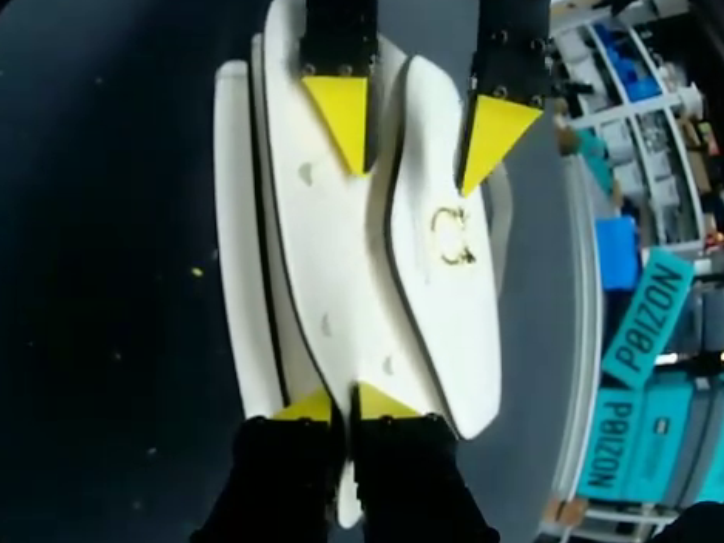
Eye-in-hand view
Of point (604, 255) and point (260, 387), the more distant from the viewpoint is point (604, 255).
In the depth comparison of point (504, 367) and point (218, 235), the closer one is point (218, 235).
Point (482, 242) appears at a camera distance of seventeen centimetres.
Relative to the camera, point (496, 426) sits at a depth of twenty-six centimetres.
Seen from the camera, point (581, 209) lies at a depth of seventy-five centimetres.
